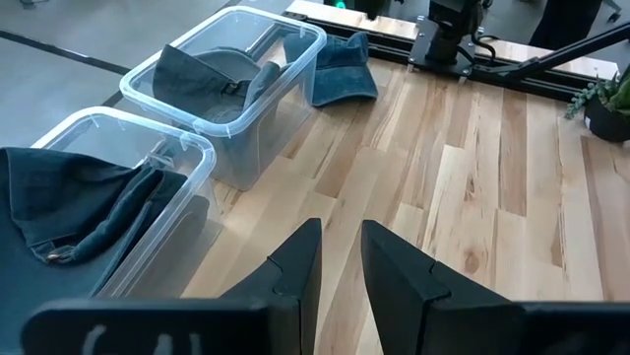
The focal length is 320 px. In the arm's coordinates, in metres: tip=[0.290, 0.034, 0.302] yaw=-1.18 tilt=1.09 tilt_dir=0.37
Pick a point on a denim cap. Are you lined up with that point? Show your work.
Denim cap: pixel (211, 83)
Where the gripper would land if lowered straight down: below the picture
Gap right in the picture ≈ -0.164 m
Gap up in the picture ≈ 0.366 m
Picture right, in the arm's axes = (cos(yaw), sin(yaw)) = (cos(-1.18), sin(-1.18)) = (0.381, -0.925)
Picture up, in the arm's axes = (-sin(yaw), cos(yaw)) = (0.925, 0.381)
Move = gap right × picture right + gap up × picture up = -0.164 × (0.381, -0.925) + 0.366 × (0.925, 0.381) = (0.276, 0.291) m
Goal = tip + move = (0.290, 0.034) + (0.276, 0.291) = (0.566, 0.325) m
Length of the move = √(0.276² + 0.291²) = 0.401 m
Lined up (within 0.02 m)? 0.401 ≥ 0.02, so no
